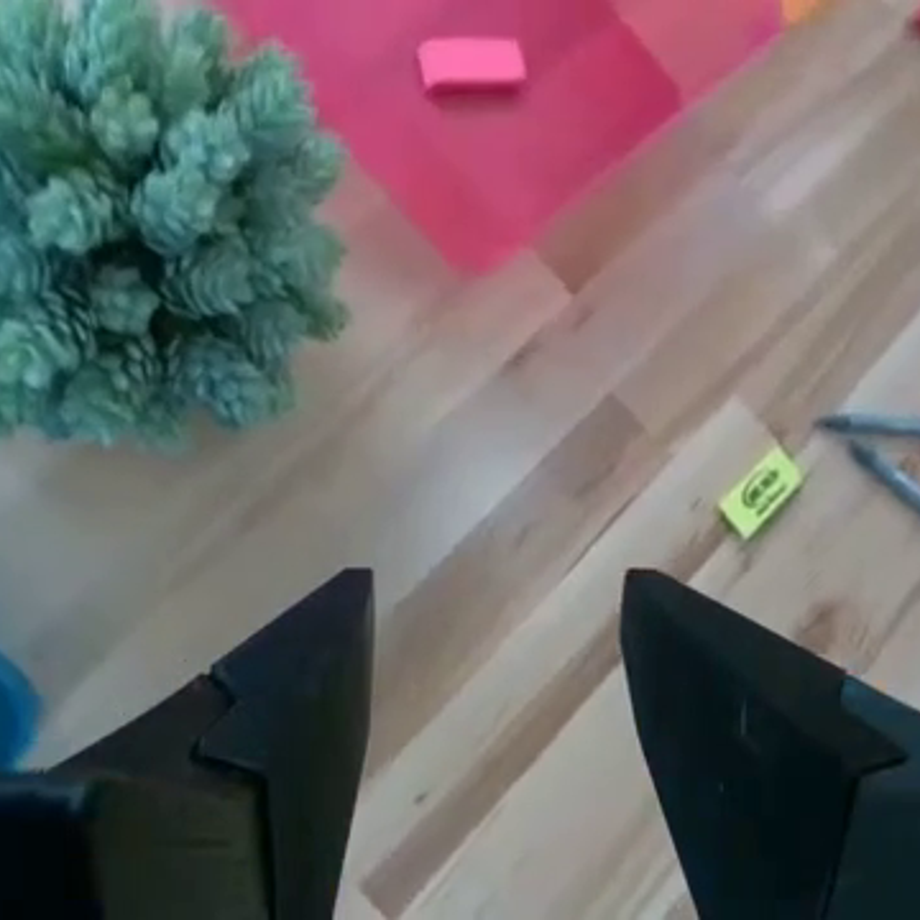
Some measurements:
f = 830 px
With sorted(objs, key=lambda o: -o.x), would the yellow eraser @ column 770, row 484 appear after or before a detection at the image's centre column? Before
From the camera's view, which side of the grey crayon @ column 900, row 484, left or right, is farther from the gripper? Right
